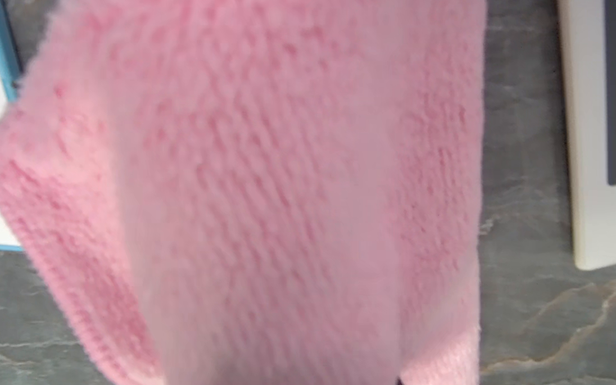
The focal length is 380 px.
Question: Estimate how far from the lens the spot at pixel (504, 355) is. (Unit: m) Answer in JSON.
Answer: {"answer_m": 0.142}

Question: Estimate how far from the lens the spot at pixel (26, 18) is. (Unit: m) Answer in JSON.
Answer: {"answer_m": 0.095}

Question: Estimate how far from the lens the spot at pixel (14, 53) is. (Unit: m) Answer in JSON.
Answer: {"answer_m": 0.098}

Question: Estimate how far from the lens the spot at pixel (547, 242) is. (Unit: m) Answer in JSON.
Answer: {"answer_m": 0.119}

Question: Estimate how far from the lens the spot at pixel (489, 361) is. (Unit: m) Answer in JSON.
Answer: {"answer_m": 0.143}

